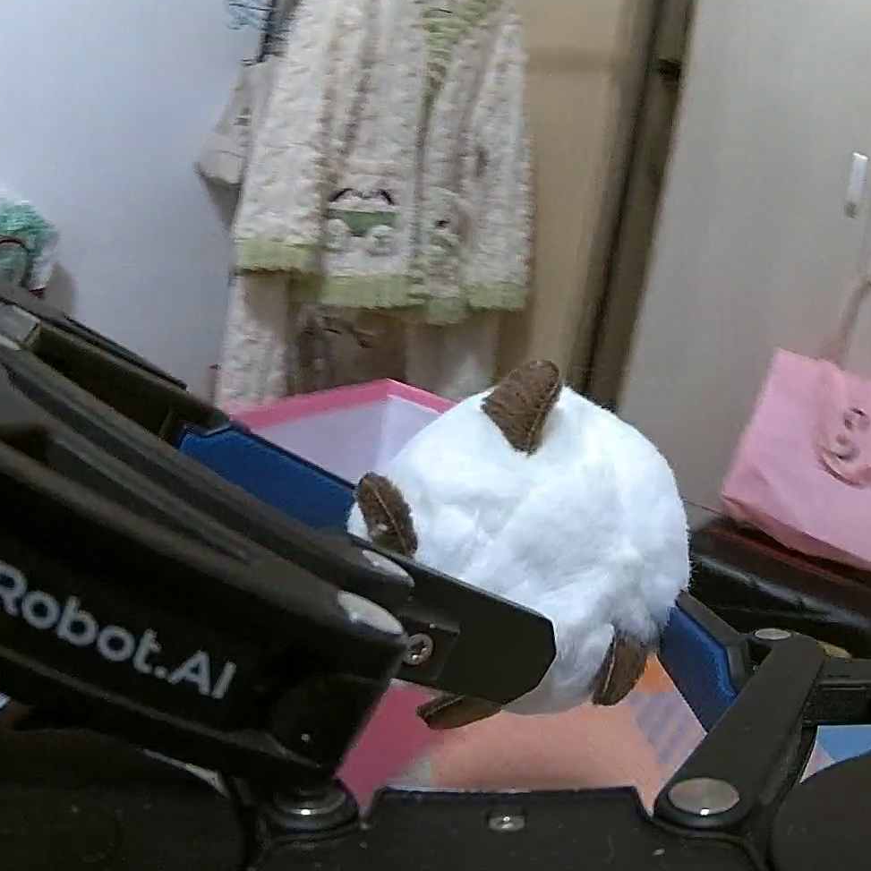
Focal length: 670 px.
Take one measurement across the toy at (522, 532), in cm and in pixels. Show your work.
Physical span ~ 7.0 cm
Opposite edges: (471, 396), (587, 703)
Span in the image = sqrt((587 - 471)**2 + (703 - 396)**2) = 328 px
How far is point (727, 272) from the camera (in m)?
1.00
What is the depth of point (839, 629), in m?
0.81
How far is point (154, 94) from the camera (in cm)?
114.9
